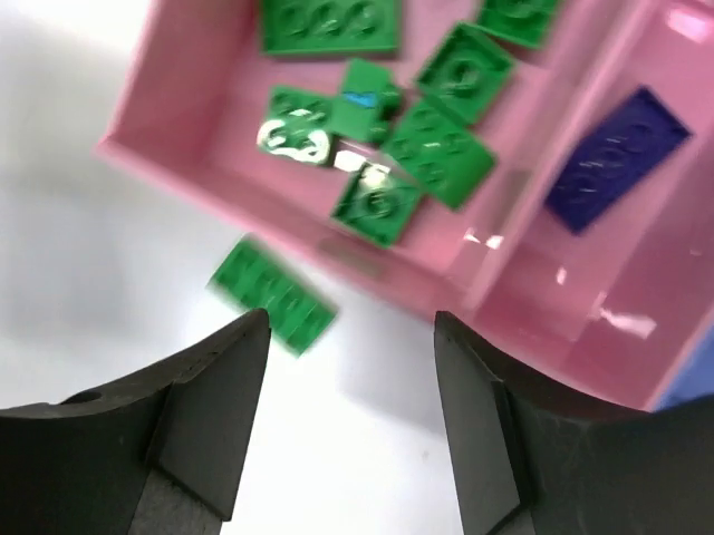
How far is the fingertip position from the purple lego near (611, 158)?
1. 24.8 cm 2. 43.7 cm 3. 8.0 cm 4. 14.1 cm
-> 4.
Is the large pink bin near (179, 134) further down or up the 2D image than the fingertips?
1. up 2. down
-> 1.
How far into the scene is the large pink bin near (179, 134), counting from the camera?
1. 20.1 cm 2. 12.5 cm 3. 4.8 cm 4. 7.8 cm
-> 1.
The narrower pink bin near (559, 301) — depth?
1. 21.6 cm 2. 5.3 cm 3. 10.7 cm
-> 1.
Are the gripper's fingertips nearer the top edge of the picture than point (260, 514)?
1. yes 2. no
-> 1.
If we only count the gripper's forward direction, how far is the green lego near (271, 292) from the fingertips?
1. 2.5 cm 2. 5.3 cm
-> 2.
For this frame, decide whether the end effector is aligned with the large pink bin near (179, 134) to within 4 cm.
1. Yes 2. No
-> 2.
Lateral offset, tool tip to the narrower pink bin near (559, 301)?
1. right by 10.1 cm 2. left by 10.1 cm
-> 1.
